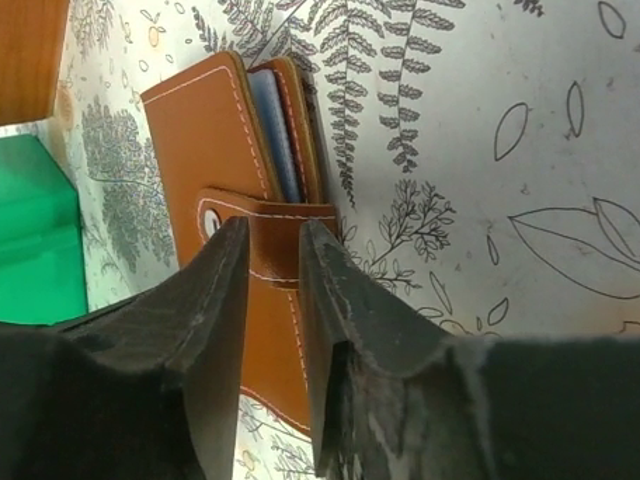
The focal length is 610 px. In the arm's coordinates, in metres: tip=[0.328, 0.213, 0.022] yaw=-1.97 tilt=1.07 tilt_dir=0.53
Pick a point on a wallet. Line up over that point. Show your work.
Wallet: at (228, 112)
Going straight down, the gripper lands at: (278, 231)
Error right in the picture ~ -0.025 m
Error up in the picture ~ 0.025 m
Picture right, in the arm's axes = (cos(yaw), sin(yaw)) = (cos(-1.97), sin(-1.97)) = (-0.389, -0.921)
Picture up, in the arm's axes = (-sin(yaw), cos(yaw)) = (0.921, -0.389)
Move = error right * picture right + error up * picture up = -0.025 * (-0.389, -0.921) + 0.025 * (0.921, -0.389) = (0.033, 0.013) m
Goal = tip + move = (0.328, 0.213) + (0.033, 0.013) = (0.361, 0.226) m
Distance to move = sqrt(0.033**2 + 0.013**2) = 0.035 m
Lined up before the move (within 0.02 m)? 0.035 >= 0.02, so no
